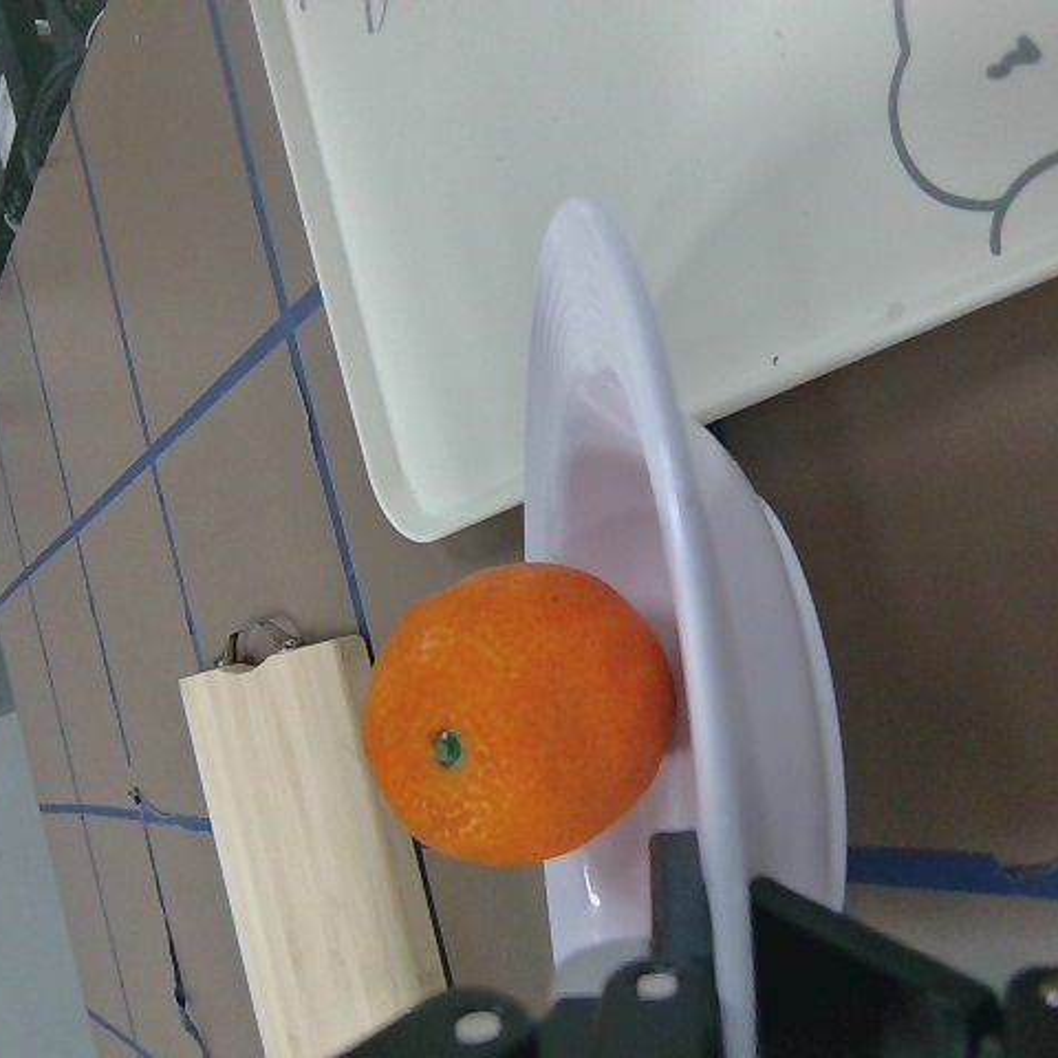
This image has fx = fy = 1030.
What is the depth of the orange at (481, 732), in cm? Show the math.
Real size ≈ 6.4 cm
Endpoints: (380, 783), (658, 644)
Size in the image = sqrt((658 - 380)^2 + (783 - 644)^2) = 311 px
Distance from the camera = focal length * real size / size in the image = 1030 * 6.4 / 311 = 21.2 cm
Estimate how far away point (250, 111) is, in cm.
46.2
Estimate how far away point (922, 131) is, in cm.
21.5
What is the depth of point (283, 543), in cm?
50.8
